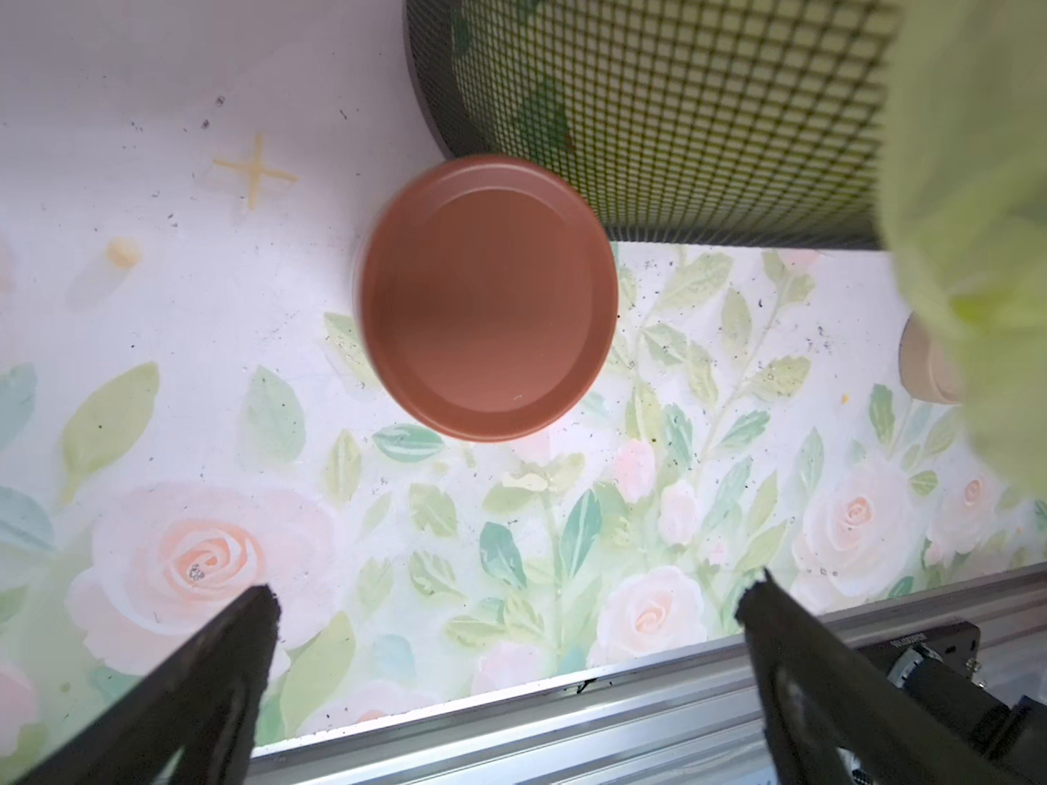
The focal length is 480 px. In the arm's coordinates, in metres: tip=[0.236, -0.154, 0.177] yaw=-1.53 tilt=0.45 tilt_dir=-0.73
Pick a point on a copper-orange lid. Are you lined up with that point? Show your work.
Copper-orange lid: pixel (486, 313)
Spot straight below the gripper: (416, 396)
Error right in the picture: about 0.009 m
Error up in the picture: about 0.051 m
Picture right, in the arm's axes = (cos(yaw), sin(yaw)) = (cos(-1.53), sin(-1.53)) = (0.041, -0.999)
Picture up, in the arm's axes = (-sin(yaw), cos(yaw)) = (0.999, 0.041)
Move = error right * picture right + error up * picture up = 0.009 * (0.041, -0.999) + 0.051 * (0.999, 0.041) = (0.051, -0.007) m
Goal = tip + move = (0.236, -0.154) + (0.051, -0.007) = (0.287, -0.161) m
Distance to move = sqrt(0.051^2 + (-0.007)^2) = 0.051 m
Lined up (within 0.02 m)? 0.051 >= 0.02, so no
